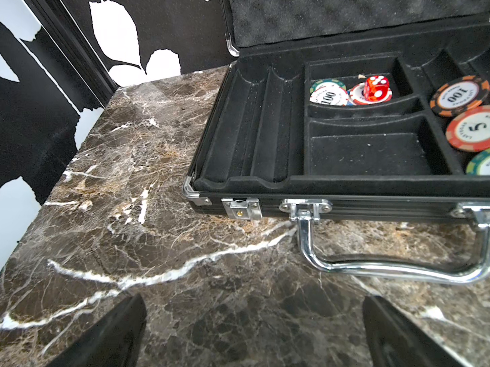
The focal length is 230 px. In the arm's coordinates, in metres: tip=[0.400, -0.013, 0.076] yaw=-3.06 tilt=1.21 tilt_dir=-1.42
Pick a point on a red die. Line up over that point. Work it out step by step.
Red die: pixel (376, 87)
Spot straight below the gripper: (270, 334)
Gap right in the image ≈ 0.119 m
Gap up in the image ≈ 0.181 m
Image right, in the arm's axes = (cos(yaw), sin(yaw)) = (cos(-3.06), sin(-3.06)) = (-0.997, -0.082)
Image up, in the arm's axes = (-sin(yaw), cos(yaw)) = (0.082, -0.997)
Move = gap right × image right + gap up × image up = 0.119 × (-0.997, -0.082) + 0.181 × (0.082, -0.997) = (-0.104, -0.190) m
Target = tip + move = (0.400, -0.013) + (-0.104, -0.190) = (0.296, -0.203) m
Distance to move = √((-0.104)² + (-0.190)²) = 0.217 m
Lined up before the move (within 0.02 m)? 0.217 ≥ 0.02, so no
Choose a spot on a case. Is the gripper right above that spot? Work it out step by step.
Case: pixel (249, 139)
Spot straight below the gripper: (270, 334)
Gap right in the image ≈ -0.010 m
Gap up in the image ≈ 0.156 m
Image right, in the arm's axes = (cos(yaw), sin(yaw)) = (cos(-3.06), sin(-3.06)) = (-0.997, -0.082)
Image up, in the arm's axes = (-sin(yaw), cos(yaw)) = (0.082, -0.997)
Move = gap right × image right + gap up × image up = -0.010 × (-0.997, -0.082) + 0.156 × (0.082, -0.997) = (0.023, -0.155) m
Target = tip + move = (0.400, -0.013) + (0.023, -0.155) = (0.423, -0.168) m
Distance to move = √(0.023² + (-0.155)²) = 0.157 m
Lined up (within 0.02 m)? 0.157 ≥ 0.02, so no
